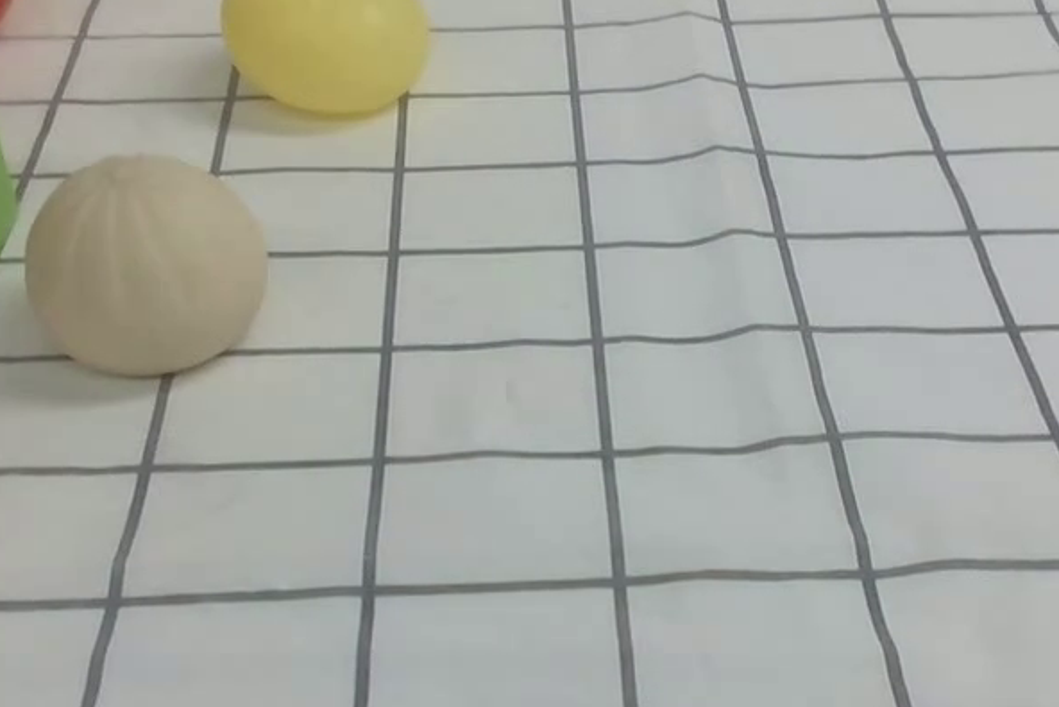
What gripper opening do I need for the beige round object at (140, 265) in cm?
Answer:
5.0 centimetres wide.
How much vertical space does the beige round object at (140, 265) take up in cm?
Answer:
It's 3.8 centimetres tall.
